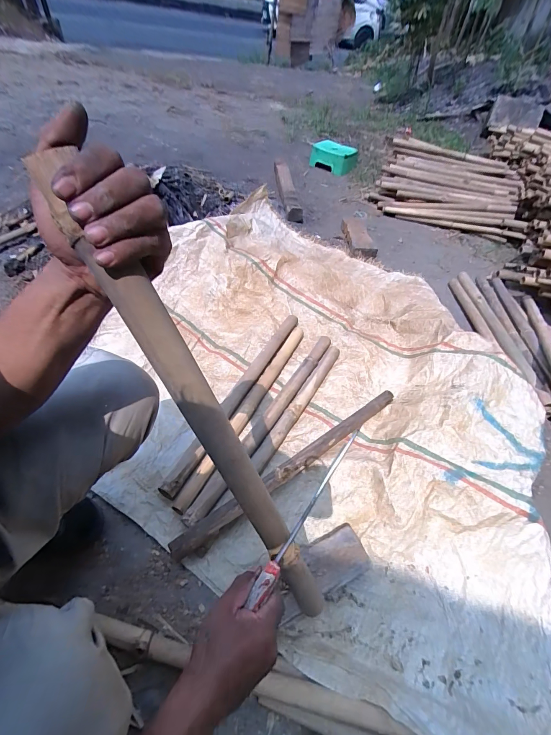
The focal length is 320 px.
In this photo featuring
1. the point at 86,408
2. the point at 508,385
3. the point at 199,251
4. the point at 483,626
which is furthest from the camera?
the point at 199,251

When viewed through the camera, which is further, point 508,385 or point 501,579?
point 508,385

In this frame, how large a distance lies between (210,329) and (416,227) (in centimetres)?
119.4

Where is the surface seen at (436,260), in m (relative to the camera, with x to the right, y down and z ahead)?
(0.695, -0.461, 1.402)

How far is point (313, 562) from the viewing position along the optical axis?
1.889 feet

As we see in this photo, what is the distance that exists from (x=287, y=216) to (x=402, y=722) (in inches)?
61.29

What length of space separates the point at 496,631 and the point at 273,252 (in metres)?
1.10

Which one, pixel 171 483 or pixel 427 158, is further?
pixel 427 158

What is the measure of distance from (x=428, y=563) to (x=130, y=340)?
35.30 inches

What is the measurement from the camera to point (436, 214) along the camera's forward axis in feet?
5.21

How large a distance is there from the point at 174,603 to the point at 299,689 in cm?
24.6

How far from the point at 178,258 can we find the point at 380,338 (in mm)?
708

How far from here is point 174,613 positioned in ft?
1.88

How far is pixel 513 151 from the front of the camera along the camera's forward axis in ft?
6.62

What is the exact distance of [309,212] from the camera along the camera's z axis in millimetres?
1619

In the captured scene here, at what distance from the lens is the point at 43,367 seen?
0.32 meters

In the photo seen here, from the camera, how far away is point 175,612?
57.3cm

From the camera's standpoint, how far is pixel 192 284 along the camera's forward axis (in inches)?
42.66

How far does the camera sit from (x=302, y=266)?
115.5 cm

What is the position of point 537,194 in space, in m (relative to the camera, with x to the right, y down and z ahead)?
(1.175, -0.774, 1.452)

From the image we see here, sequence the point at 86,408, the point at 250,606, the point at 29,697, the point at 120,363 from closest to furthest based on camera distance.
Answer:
the point at 29,697 < the point at 250,606 < the point at 86,408 < the point at 120,363

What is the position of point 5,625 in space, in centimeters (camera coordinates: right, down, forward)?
(-22.7, 21.6, 27.2)

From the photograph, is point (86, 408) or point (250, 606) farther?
point (86, 408)
